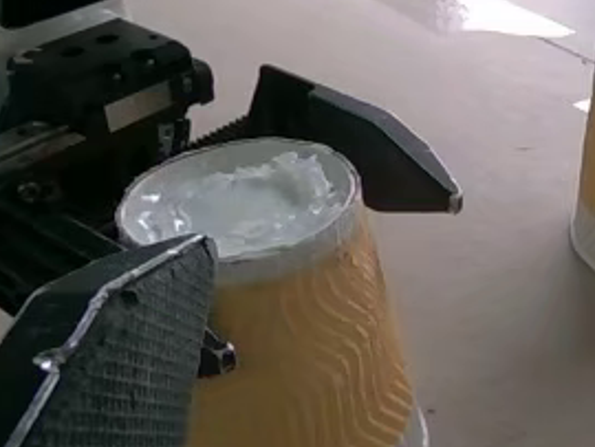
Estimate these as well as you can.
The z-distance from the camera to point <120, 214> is 215 millimeters.
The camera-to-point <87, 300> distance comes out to 81 millimeters.
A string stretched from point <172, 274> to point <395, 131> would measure 142 millimeters.
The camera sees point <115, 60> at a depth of 227 millimeters.
